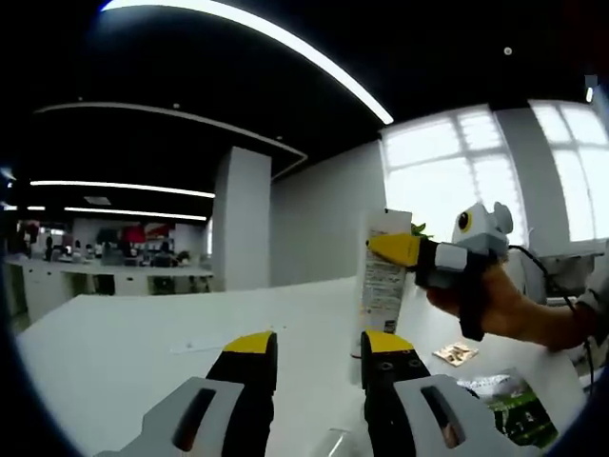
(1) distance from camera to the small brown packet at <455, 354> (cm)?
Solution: 22.9 cm, roughly.
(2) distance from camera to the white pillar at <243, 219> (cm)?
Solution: 281.1 cm, roughly.
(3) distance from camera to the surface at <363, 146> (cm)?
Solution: 274.2 cm, roughly.
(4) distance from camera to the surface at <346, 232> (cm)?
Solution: 291.9 cm, roughly.
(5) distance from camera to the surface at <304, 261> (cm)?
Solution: 350.9 cm, roughly.
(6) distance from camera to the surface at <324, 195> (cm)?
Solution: 326.9 cm, roughly.
